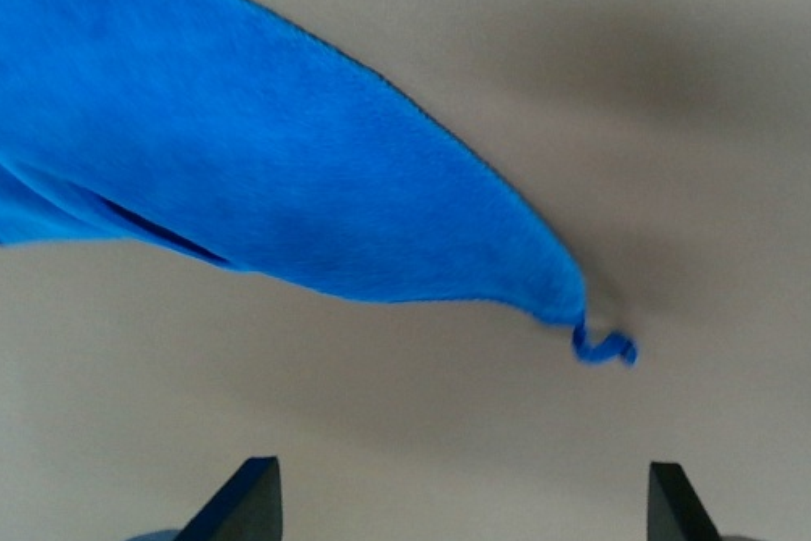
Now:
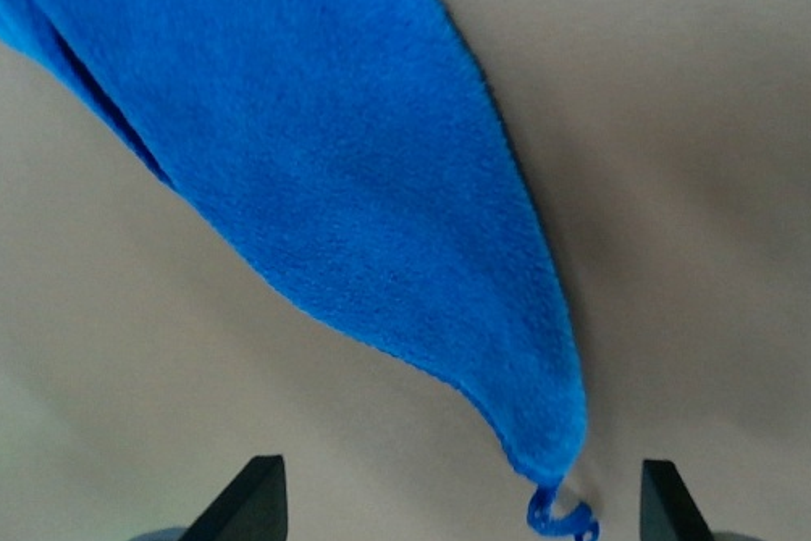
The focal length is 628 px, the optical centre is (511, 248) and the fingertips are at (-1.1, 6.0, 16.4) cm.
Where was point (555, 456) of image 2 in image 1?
[566, 297]
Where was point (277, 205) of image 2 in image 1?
[299, 234]
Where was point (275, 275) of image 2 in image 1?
[321, 282]
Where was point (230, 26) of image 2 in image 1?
[212, 137]
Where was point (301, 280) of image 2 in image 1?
[340, 276]
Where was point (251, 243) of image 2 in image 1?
[294, 268]
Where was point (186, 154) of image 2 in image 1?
[226, 234]
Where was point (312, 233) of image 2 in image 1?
[331, 240]
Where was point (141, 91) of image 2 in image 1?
[178, 209]
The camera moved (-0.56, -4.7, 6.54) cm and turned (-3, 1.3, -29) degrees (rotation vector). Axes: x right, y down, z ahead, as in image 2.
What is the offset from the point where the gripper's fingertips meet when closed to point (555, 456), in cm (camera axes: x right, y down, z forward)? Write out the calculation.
Same point in image 1: (566, 297)
Lens distortion: small
Without the rotation = (566, 297) rotated by (3, -1.3, 29) degrees = (530, 282)
Shift in y = 282 - 456 = -174 px
Pixels from centre = 282 - 248 = 34 px
Depth = (focal length * move down - pixels from centre * move ahead) / shift = (628 * (-4.7) - 34 * 6.54) / (-174) = (-2951.6 - 222.36) / (-174) = -3173.96 / (-174) = 18.2 cm
Right of the camera = (x - centre x) * depth / focal length = (555 - 511) * 18.2 / 628 = 1.3 cm
Down from the camera = (y - centre y) * depth / focal length = (456 - 248) * 18.2 / 628 = 6.0 cm
Offset = (right, down, depth) - fingertips = (1.3, 6.0, 18.2) - (-1.1, 6.0, 16.4) = (2.4, 0.0, 1.8) cm
Would closing now pinch that exact spot? no
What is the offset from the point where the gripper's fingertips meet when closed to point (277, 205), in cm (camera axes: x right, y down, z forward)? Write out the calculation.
Same point in image 1: (299, 234)
Lens distortion: small
Without the rotation = (299, 234) rotated by (3, -1.3, 29) degrees = (324, 96)
Shift in y = 96 - 205 = -109 px
Pixels from centre = 96 - 248 = -152 px
Depth = (focal length * move down - pixels from centre * move ahead) / shift = (628 * (-4.7) - (-152) * 6.54) / (-109) = (-2951.6 - (-994.08)) / (-109) = -1957.52 / (-109) = 18.0 cm
Right of the camera = (x - centre x) * depth / focal length = (277 - 511) * 18.0 / 628 = -6.7 cm
Down from the camera = (y - centre y) * depth / focal length = (205 - 248) * 18.0 / 628 = -1.2 cm
Offset = (right, down, depth) - fingertips = (-6.7, -1.2, 18.0) - (-1.1, 6.0, 16.4) = (-5.6, -7.2, 1.6) cm
Would closing now pinch that exact spot? no
